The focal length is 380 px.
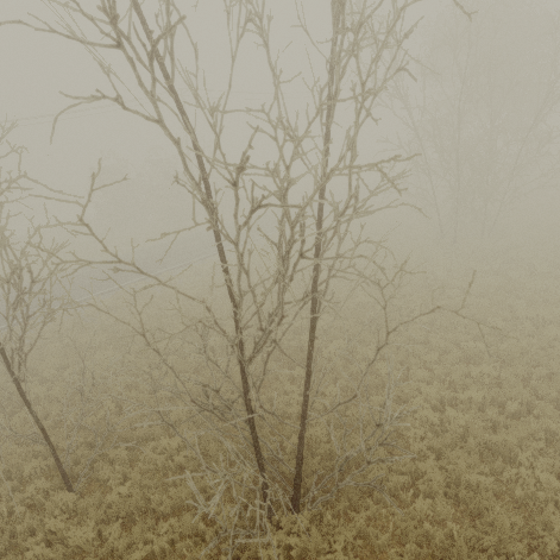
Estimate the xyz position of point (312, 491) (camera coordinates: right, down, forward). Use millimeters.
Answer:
(573, 3947, 6962)

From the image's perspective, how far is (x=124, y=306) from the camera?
60.7 ft

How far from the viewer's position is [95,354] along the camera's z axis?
45.9 feet

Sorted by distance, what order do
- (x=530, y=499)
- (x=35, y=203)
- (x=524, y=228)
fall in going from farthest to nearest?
(x=35, y=203)
(x=524, y=228)
(x=530, y=499)

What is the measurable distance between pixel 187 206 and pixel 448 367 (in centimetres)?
3109

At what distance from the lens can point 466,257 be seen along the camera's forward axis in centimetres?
1929

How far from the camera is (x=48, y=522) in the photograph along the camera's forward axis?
7351mm

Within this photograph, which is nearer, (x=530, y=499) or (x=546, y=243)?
(x=530, y=499)

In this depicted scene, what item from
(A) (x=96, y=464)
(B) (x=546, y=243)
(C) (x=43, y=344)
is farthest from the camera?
(B) (x=546, y=243)

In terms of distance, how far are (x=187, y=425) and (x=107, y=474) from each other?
219 centimetres

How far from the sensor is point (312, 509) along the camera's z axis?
704 cm

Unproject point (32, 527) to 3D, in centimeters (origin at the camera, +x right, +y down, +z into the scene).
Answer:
(-537, 537, 758)

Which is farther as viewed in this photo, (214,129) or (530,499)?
(530,499)

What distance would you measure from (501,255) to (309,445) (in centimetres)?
1435

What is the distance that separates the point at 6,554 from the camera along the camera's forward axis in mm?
7236

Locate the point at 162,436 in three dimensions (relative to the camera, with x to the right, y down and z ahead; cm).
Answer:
(-298, 396, 916)

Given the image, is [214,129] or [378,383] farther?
[378,383]

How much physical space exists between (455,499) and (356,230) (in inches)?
806

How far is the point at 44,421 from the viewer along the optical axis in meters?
10.6

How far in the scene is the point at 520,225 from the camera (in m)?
23.3

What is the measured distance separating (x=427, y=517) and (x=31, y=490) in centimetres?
864

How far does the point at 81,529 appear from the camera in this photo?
24.1 ft
